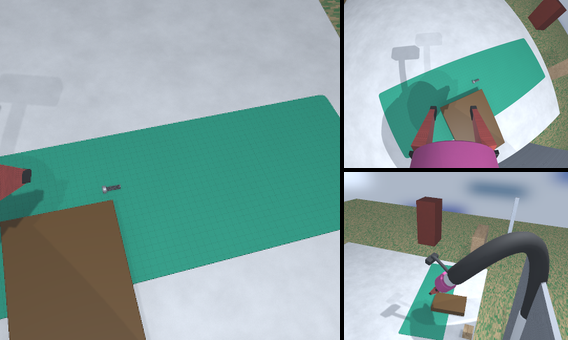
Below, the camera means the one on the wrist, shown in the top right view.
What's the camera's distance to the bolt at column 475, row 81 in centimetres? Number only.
31.5

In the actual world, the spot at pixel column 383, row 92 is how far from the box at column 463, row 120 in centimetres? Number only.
23.4

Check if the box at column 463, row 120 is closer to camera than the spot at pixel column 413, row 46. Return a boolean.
true

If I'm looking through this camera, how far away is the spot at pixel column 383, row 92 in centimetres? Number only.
27.3

